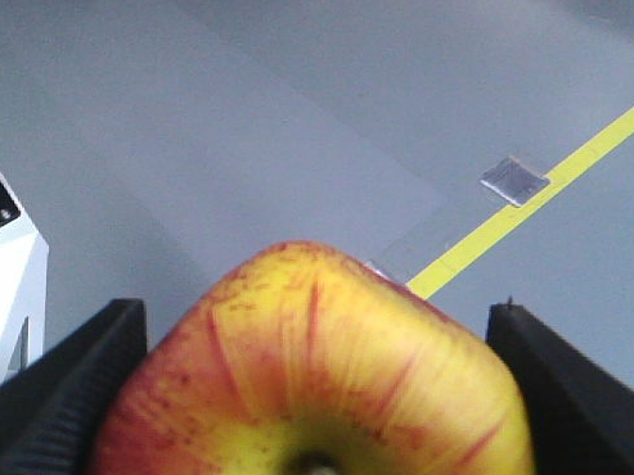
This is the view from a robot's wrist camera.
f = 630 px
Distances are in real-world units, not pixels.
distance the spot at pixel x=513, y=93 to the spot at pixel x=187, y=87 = 0.93 m
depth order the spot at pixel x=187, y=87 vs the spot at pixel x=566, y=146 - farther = the spot at pixel x=187, y=87
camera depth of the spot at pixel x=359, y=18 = 1.98 m
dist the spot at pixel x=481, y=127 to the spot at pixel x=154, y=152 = 0.86 m
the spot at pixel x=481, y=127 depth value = 1.61 m
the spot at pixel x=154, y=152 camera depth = 1.68 m
